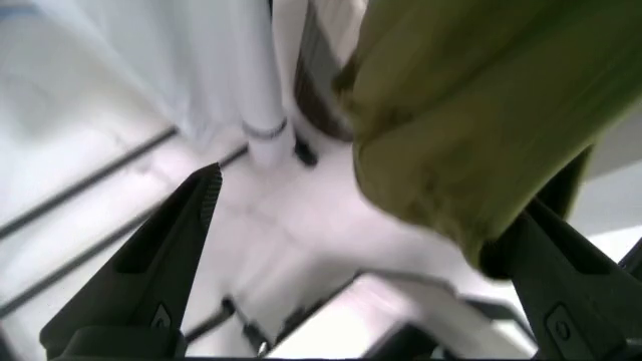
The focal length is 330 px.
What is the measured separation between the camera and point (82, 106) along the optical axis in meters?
0.797

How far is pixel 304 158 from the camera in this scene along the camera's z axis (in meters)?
0.816

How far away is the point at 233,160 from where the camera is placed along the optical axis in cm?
80.7

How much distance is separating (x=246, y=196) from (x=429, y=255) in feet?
1.546

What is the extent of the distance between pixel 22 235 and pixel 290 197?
57.0 cm

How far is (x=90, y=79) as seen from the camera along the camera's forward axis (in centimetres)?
82.8

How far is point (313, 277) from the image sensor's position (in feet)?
2.437

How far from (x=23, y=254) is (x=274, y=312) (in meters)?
0.530

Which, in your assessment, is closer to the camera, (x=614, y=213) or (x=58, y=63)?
(x=614, y=213)

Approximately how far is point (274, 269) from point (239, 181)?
0.745 ft

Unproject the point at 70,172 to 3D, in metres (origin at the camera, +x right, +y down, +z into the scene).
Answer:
(-0.566, -0.021, 0.736)

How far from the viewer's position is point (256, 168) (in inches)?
32.10

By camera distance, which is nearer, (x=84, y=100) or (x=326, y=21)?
(x=326, y=21)

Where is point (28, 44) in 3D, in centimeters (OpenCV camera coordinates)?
(-75.3, -35.7, 83.6)

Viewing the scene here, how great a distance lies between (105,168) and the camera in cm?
74.9

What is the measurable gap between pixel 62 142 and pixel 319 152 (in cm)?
61.2

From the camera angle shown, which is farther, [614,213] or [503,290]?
[503,290]

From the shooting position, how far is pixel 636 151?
62.1cm

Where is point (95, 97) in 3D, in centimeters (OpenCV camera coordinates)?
(-56.1, -21.2, 81.1)

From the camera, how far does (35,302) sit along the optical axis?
0.638 meters

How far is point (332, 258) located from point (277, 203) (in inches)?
7.31
